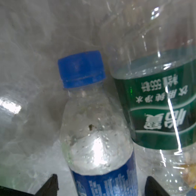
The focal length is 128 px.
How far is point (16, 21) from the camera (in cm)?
9.1
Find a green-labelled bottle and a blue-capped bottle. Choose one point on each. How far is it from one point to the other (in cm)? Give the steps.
Green-labelled bottle: pixel (162, 102), depth ≈ 8.4 cm
Blue-capped bottle: pixel (97, 149), depth ≈ 8.5 cm
Offset in the image plane ≈ 5.2 cm
Depth offset = 8.5 - 8.4 = 0.1 cm
Total distance = sqrt(offset in the image plane^2 + depth offset^2) = sqrt(5.2^2 + 0.1^2) = 5.2 cm
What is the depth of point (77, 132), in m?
0.085
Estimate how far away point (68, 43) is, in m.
0.105
